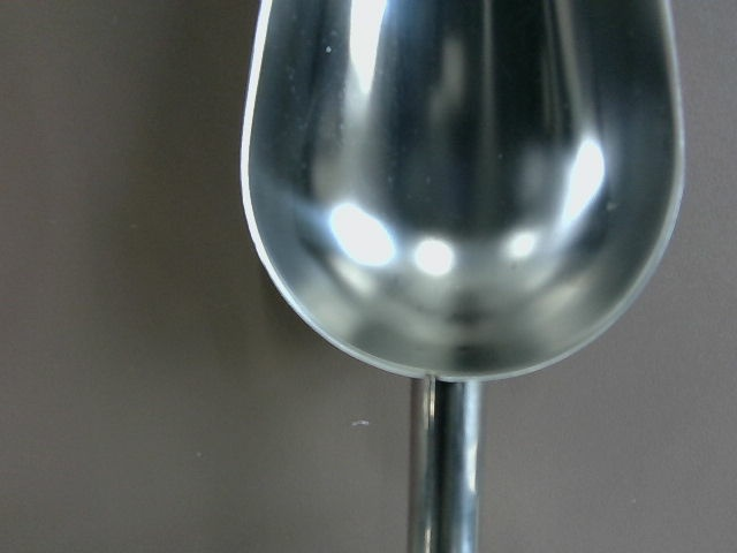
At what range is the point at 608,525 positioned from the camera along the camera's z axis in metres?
0.181

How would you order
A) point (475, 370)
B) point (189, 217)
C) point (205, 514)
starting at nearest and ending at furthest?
1. point (475, 370)
2. point (189, 217)
3. point (205, 514)

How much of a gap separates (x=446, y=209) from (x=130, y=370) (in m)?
0.117

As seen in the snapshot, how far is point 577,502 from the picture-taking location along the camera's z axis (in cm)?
17.9

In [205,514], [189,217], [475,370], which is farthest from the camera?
[205,514]

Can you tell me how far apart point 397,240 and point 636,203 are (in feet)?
0.200

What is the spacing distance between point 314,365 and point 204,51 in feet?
0.327

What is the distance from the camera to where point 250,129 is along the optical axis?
131 mm

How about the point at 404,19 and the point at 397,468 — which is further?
the point at 397,468

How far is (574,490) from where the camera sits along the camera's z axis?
0.178 metres

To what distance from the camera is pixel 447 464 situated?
0.131m

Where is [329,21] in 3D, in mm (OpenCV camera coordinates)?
(-10, -62, 130)

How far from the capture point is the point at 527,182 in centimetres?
13.7

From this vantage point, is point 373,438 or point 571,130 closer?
point 571,130

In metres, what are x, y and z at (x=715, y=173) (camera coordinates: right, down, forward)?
(0.098, -0.029, 0.150)

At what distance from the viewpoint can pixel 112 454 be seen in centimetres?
18.5

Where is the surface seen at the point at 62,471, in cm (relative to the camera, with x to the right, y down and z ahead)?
(-10.9, 7.0, 18.9)

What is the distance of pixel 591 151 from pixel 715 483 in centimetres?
12.2

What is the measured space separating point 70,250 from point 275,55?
0.093 m

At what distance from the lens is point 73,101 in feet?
0.513

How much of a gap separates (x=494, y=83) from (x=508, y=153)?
0.059ft

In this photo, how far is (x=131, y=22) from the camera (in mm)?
150

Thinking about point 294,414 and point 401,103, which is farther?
point 294,414
